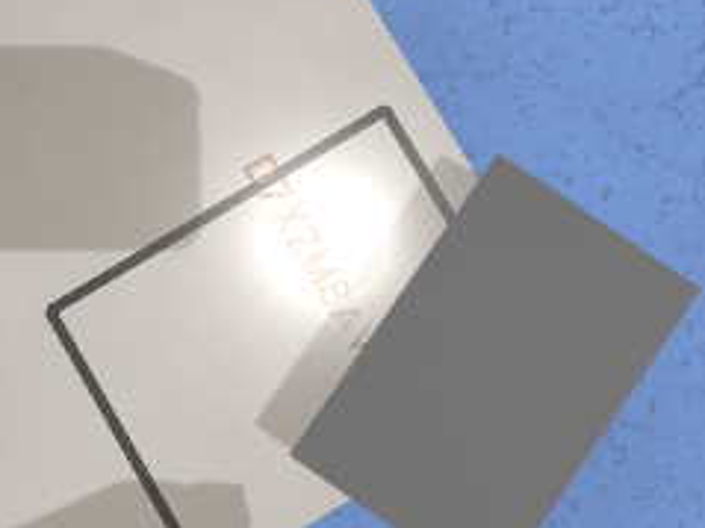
Tell me the distance from the camera to the block at (494, 373). Use mm. Digits only. 146
Distance of the block at (494, 373) relative to pixel (435, 308)? Use mm. Digits only. 12
Quick one: depth of pixel (405, 222)? Use mm. Digits only. 173
From pixel (473, 148), how far is pixel (603, 464)? Use mm. Digits only. 54
In this picture, how far from the camera is pixel (603, 464)? Use mm. Digits only. 162
Please compute the straight-line distance between pixel (591, 16) and pixel (151, 231). Use mm. Digits only. 78
What's the range from the camera to pixel (473, 148)? Use mm. Digits only. 173
I want to know how far pixel (435, 308) is from the camera. Use mm. Digits only. 149
